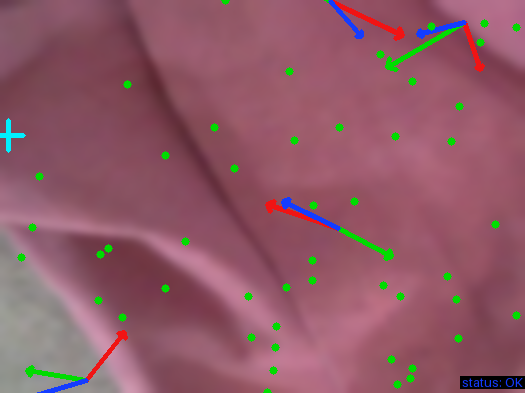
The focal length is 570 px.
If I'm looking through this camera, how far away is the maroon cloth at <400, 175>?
approximately 4.9 in
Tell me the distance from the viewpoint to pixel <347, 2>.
approximately 4.9 in
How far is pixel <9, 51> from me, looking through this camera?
approximately 4.4 in
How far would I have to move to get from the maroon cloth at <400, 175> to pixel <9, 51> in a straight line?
approximately 3.3 in
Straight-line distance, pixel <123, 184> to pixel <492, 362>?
approximately 3.5 in
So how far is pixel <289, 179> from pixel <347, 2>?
approximately 1.6 in
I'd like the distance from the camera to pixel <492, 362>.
approximately 4.9 in
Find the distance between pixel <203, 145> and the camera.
approximately 4.8 in
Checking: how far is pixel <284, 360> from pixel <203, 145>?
approximately 1.9 in
